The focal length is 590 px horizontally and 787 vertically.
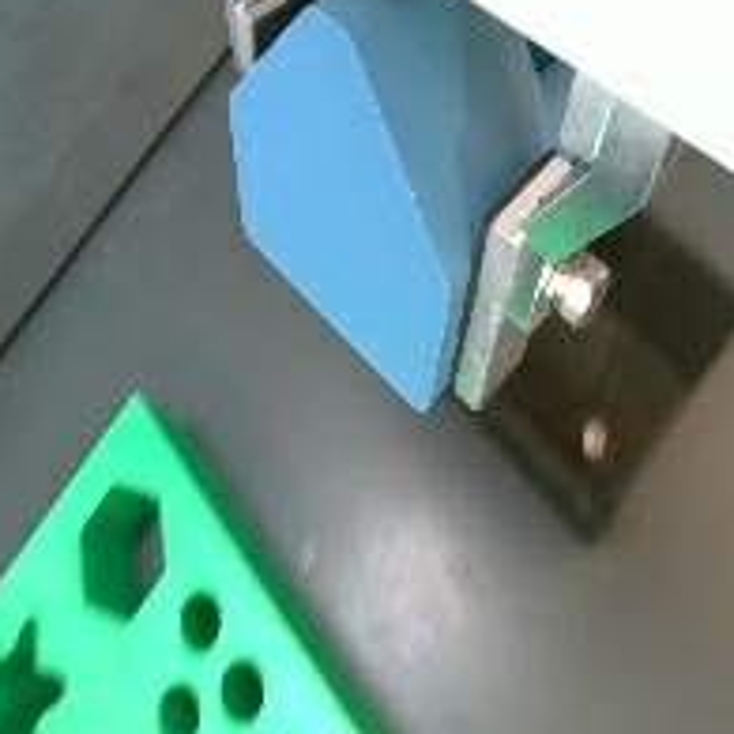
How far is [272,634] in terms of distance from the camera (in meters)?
0.260

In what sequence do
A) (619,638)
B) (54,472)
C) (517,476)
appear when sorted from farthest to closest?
1. (54,472)
2. (517,476)
3. (619,638)

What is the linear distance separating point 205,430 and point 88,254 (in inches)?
5.47

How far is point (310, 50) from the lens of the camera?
0.120m

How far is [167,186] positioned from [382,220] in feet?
1.028

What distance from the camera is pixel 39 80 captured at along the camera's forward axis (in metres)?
0.363

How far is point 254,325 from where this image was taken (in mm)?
355

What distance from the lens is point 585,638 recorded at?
0.277 metres

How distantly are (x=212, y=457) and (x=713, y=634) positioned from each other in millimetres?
260

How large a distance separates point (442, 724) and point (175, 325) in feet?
0.764

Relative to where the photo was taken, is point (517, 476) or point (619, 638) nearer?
point (619, 638)

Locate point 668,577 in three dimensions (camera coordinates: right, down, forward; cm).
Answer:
(13.9, 7.3, 27.6)

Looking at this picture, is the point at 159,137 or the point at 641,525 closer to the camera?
the point at 641,525

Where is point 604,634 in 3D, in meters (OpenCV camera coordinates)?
(0.110, 0.093, 0.276)

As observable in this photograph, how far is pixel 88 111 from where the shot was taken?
377 millimetres

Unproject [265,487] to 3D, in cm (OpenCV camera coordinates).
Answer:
(-5.7, 5.1, 33.0)

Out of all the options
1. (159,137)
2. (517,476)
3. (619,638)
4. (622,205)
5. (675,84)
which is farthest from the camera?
(159,137)

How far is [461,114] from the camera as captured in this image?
12.2cm

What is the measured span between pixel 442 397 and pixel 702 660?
0.148 metres

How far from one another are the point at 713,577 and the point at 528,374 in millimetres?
107

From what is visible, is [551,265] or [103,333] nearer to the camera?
[551,265]

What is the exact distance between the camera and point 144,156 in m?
0.404

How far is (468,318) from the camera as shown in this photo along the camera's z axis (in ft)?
0.414
